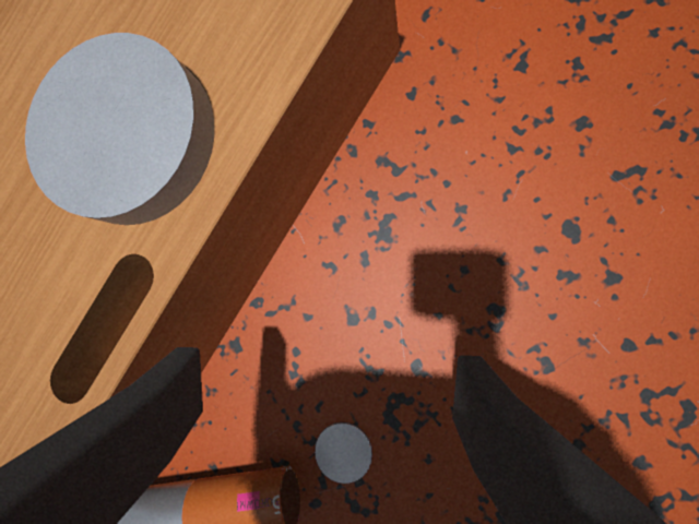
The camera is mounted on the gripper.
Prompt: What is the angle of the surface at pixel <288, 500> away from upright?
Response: 0 degrees

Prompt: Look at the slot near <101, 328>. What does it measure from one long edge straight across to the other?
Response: 1.4 cm

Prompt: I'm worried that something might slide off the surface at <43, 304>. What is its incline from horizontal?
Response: 0 degrees

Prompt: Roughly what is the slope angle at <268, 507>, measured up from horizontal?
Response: 12 degrees

